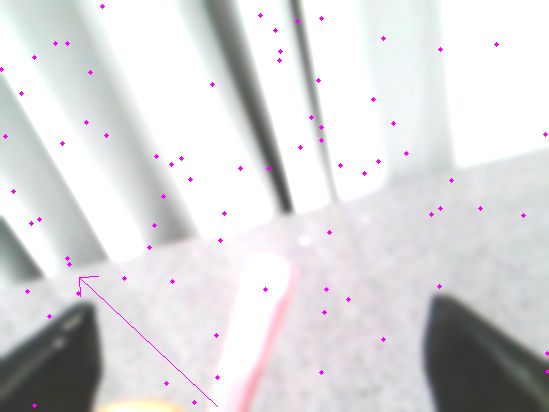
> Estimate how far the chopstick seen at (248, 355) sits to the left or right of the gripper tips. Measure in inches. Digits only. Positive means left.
0.2
